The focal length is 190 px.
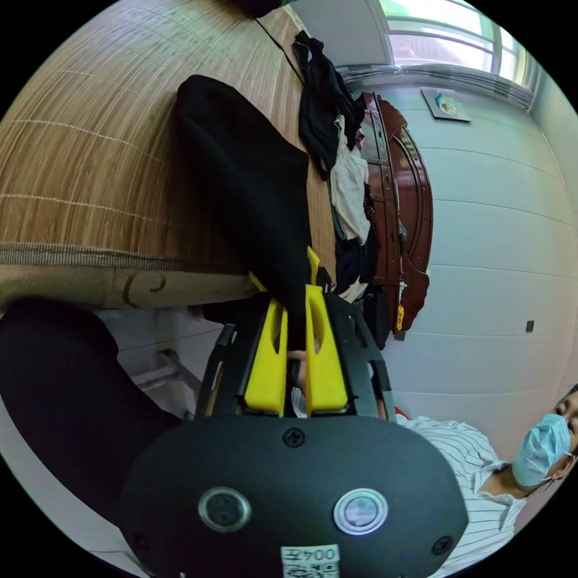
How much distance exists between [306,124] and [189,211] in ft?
1.850

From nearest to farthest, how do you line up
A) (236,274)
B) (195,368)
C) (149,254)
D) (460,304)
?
(149,254) → (236,274) → (195,368) → (460,304)

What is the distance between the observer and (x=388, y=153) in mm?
1274

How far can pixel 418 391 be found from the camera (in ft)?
4.525

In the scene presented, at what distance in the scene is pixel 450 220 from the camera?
47.88 inches

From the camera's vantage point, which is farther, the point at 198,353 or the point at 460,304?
the point at 460,304

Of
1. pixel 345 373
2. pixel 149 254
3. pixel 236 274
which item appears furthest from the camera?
pixel 236 274

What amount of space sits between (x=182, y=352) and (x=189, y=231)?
2.590 ft

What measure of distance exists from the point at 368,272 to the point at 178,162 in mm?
1057

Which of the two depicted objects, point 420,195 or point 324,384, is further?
point 420,195

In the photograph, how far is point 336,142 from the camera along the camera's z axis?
62.1cm

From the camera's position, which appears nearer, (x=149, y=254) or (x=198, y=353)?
(x=149, y=254)

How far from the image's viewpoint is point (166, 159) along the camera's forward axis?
0.159 m

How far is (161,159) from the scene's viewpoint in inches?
6.04

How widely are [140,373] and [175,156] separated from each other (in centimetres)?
81.0

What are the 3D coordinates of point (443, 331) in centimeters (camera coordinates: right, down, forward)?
(134.0, 37.0, 128.6)

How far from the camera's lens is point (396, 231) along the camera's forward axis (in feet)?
4.197

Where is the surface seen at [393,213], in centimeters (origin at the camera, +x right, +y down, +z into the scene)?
(81.6, -59.6, 127.8)

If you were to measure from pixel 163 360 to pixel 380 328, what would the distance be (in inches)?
46.49

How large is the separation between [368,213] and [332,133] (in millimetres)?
527

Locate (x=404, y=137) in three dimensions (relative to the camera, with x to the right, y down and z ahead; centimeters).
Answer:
(112.6, -150.0, 128.6)

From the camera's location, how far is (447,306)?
126.6 centimetres

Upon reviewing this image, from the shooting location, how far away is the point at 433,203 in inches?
50.30
